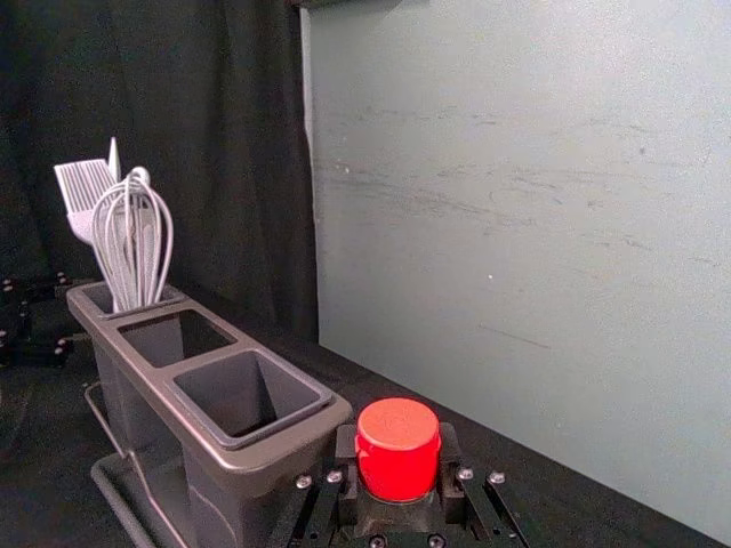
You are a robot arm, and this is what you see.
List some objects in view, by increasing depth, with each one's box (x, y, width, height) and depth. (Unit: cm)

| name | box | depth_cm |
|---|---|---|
| gray utensil holder | [67, 283, 285, 265] | 20.6 |
| white whisk | [91, 167, 83, 145] | 26.7 |

